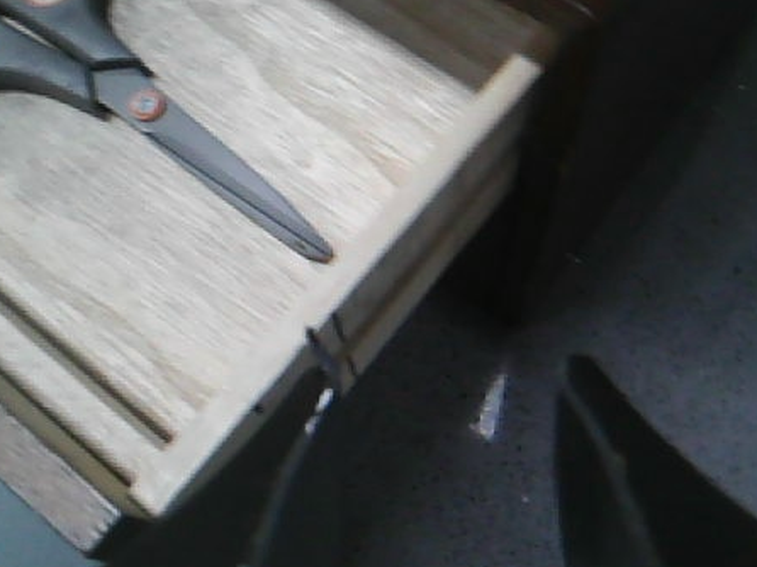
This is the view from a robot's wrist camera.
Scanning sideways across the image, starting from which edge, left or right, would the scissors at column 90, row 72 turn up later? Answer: Right
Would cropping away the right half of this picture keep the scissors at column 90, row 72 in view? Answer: Yes
